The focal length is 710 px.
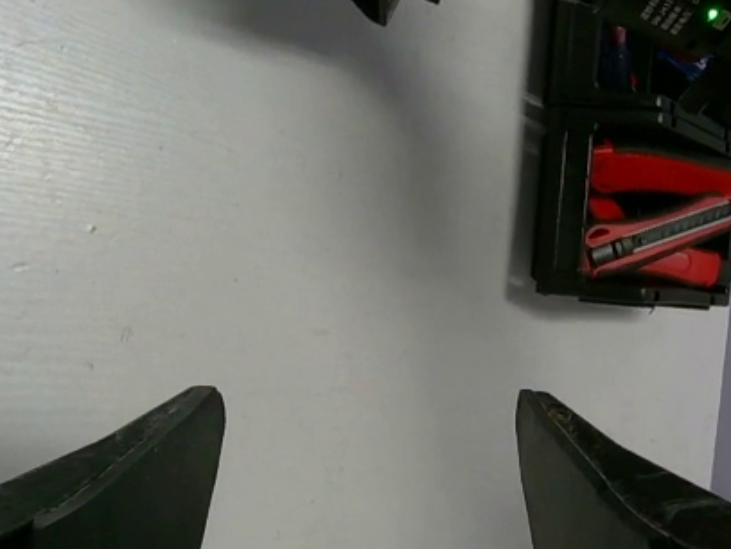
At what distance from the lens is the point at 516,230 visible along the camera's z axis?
1.557ft

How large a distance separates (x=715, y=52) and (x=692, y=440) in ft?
1.767

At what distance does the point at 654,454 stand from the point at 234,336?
461mm

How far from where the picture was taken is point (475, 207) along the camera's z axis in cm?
44.5

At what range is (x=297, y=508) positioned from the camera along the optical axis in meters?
0.361

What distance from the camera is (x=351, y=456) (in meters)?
0.384

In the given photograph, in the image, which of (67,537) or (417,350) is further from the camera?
(417,350)

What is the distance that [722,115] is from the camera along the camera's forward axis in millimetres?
254

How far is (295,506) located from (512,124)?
0.277 metres

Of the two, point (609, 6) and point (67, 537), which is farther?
point (609, 6)

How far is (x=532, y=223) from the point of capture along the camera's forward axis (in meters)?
0.485

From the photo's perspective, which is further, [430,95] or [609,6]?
[430,95]

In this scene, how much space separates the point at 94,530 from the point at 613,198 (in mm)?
480

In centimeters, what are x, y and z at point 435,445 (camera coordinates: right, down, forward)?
(4.4, 10.6, 43.0)

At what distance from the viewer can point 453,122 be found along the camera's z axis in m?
0.429

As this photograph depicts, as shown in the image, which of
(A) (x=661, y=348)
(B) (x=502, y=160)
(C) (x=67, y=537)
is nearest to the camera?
(C) (x=67, y=537)

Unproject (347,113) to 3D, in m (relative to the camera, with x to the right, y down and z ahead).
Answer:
(-0.009, -0.083, 0.374)

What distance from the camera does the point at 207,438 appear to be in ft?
0.455

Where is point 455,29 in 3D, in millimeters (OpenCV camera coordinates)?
(54, -145, 426)

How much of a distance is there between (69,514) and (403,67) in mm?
353

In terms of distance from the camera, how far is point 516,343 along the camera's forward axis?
1.575ft

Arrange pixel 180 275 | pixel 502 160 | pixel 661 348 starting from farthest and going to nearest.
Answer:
pixel 661 348 → pixel 502 160 → pixel 180 275

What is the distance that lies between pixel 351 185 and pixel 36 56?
0.523 feet
